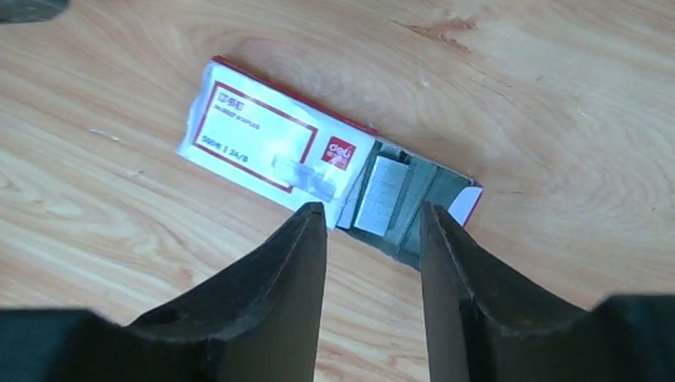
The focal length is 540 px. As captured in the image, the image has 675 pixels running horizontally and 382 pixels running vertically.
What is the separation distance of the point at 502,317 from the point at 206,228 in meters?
0.170

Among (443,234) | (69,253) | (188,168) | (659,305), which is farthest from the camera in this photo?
(69,253)

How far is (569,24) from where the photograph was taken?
17.8 cm

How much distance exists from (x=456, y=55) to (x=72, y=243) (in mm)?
179

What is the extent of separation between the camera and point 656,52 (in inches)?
6.86

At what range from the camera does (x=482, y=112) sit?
191 mm

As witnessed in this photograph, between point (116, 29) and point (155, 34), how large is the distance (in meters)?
0.017

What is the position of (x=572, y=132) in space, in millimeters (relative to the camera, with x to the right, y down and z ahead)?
(85, -21, 186)

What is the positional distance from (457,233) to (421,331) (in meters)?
0.109

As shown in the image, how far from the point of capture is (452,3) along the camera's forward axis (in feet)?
0.606

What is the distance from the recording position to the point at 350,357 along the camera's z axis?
22.4 centimetres

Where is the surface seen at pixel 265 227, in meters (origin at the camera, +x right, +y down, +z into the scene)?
(-0.028, 0.014, 0.219)

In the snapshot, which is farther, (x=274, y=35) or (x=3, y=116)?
(x=3, y=116)

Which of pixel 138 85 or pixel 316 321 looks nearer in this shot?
pixel 316 321

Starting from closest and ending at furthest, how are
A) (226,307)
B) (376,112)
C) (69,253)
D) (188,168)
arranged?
(226,307) → (376,112) → (188,168) → (69,253)

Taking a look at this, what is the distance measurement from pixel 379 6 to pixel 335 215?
7.9 cm

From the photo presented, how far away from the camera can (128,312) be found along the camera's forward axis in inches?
9.47

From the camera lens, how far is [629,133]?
0.182 meters

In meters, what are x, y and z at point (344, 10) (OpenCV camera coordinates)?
(0.003, -0.067, 0.193)

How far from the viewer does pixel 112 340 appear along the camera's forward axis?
0.041 meters

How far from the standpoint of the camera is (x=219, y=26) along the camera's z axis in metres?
0.204

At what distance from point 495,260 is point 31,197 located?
212 mm
